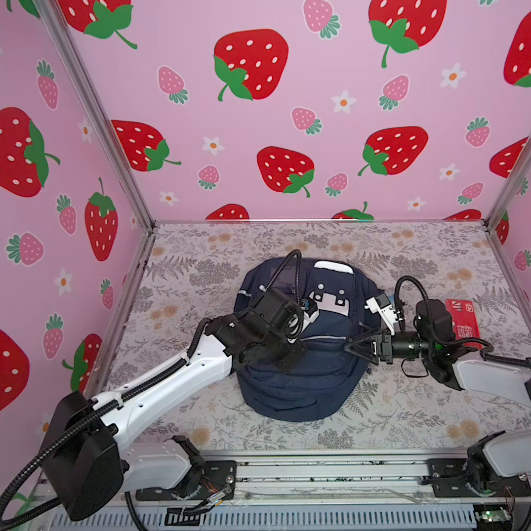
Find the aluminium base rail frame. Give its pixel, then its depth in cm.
(374, 492), 74.4 cm
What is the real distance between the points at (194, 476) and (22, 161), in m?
0.694
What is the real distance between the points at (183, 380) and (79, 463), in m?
0.138
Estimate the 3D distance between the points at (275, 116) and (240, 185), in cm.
27.6
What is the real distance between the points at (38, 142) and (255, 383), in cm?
69.4
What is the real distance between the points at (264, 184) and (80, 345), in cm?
68.3
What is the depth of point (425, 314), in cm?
70.5
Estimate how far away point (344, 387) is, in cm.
81.3
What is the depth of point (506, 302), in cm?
104.3
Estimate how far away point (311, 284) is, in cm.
98.4
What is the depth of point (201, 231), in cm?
122.7
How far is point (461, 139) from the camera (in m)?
1.051
